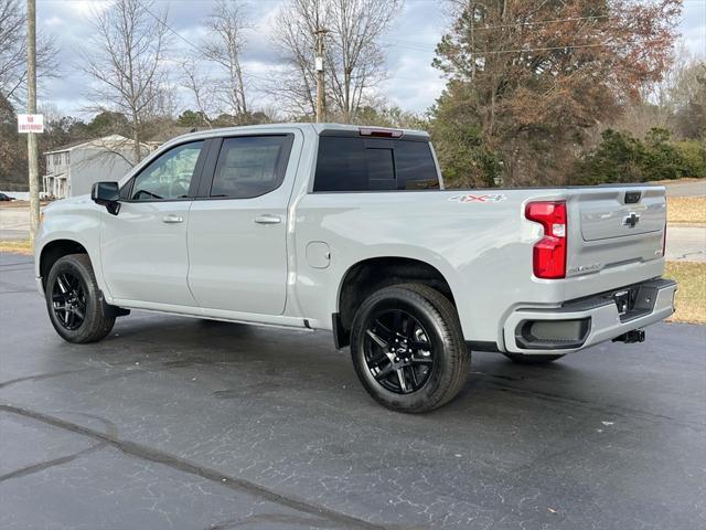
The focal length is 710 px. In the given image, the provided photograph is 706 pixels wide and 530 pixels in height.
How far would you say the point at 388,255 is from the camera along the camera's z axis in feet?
15.3

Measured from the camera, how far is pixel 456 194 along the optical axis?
4387 mm

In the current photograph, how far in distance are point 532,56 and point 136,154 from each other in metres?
19.5

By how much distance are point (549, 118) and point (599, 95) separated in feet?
8.25

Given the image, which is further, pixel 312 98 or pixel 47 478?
pixel 312 98

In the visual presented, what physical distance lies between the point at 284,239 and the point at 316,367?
53.9 inches

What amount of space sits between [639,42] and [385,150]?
30172mm

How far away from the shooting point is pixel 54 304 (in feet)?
22.9

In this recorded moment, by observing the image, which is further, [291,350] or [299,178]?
[291,350]

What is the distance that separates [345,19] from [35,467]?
33065mm

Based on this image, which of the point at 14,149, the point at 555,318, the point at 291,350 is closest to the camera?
the point at 555,318

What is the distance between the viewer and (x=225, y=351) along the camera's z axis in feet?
21.5

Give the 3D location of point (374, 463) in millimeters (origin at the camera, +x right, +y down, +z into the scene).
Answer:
(118, 1089, 3914)

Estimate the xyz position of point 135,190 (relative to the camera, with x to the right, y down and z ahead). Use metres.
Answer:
(-1.91, -0.65, 6.23)

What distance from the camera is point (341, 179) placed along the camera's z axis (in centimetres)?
543

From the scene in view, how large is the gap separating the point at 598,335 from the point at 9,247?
17.0 meters

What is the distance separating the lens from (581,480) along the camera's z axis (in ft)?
12.1

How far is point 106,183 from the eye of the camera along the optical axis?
615 centimetres

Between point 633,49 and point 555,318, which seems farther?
point 633,49

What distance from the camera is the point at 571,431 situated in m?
4.43

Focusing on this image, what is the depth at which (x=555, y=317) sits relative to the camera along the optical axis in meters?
4.02

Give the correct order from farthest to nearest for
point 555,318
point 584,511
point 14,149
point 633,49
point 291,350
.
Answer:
point 14,149
point 633,49
point 291,350
point 555,318
point 584,511

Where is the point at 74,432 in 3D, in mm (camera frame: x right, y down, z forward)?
(-1716, 1030, 4383)
